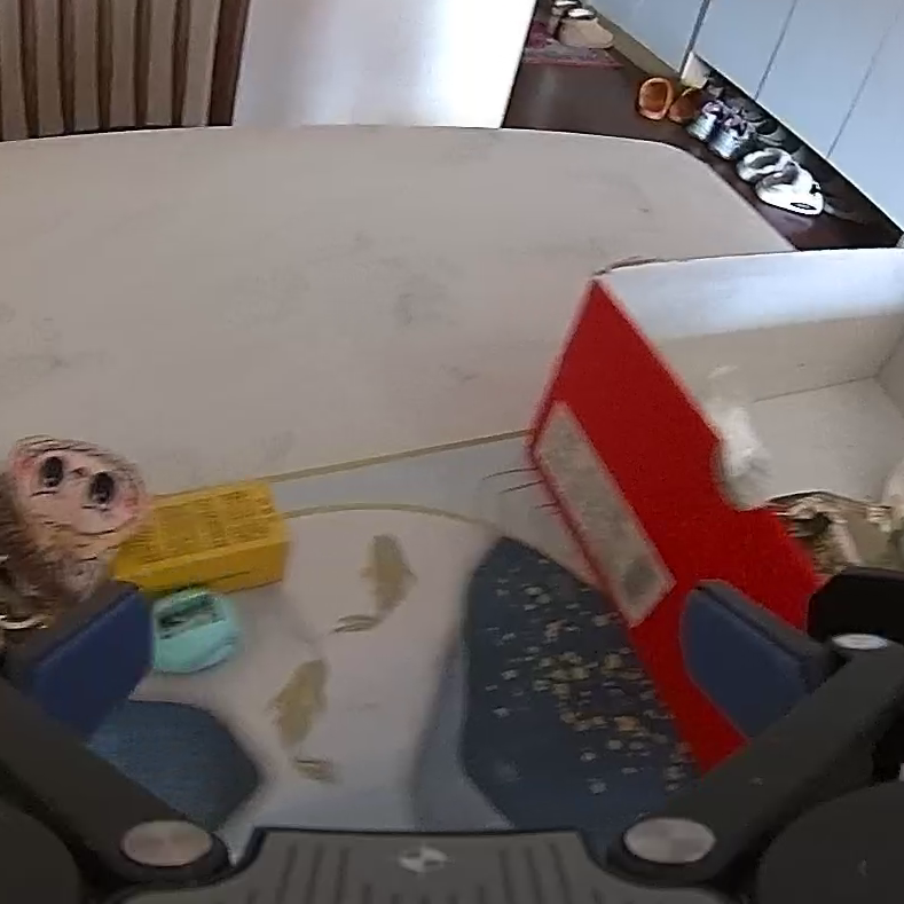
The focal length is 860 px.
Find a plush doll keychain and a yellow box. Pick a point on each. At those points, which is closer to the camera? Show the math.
Plush doll keychain: pixel (42, 529), depth ≈ 27.5 cm
Yellow box: pixel (221, 540), depth ≈ 31.7 cm
Depths: 27.5 < 31.7
Answer: plush doll keychain
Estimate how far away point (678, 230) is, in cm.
60.9
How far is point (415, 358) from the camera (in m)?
0.455
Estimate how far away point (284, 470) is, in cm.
38.6
